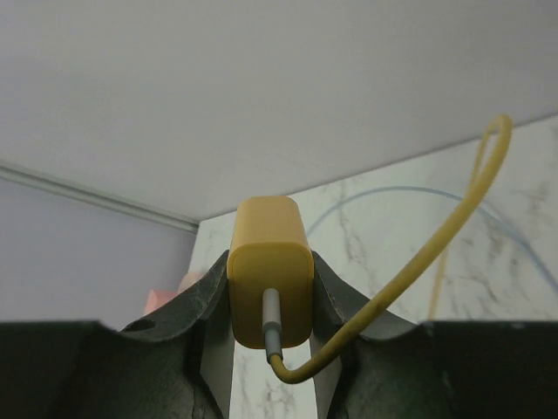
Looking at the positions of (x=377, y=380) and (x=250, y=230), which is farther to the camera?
(x=250, y=230)

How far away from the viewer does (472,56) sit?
0.676ft

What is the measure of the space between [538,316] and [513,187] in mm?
91

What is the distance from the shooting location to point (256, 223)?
0.407 ft

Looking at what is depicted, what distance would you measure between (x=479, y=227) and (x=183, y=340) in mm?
264

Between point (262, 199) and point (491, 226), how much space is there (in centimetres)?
19.8

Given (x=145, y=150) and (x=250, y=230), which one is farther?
(x=145, y=150)

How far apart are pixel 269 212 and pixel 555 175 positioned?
0.704 feet

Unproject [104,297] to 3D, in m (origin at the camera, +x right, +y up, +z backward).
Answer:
(-0.371, -0.186, -0.724)

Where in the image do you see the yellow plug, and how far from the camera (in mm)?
(268,254), 112 mm

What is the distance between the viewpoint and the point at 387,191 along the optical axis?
34.9cm

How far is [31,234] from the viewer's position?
668mm

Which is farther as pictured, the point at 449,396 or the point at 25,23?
the point at 25,23

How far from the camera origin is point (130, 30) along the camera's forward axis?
24.1 cm

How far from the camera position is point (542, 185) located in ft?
0.762

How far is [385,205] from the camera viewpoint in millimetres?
345

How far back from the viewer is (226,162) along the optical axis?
17.56 inches

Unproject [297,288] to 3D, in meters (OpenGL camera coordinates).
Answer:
(0.007, -0.026, -0.115)
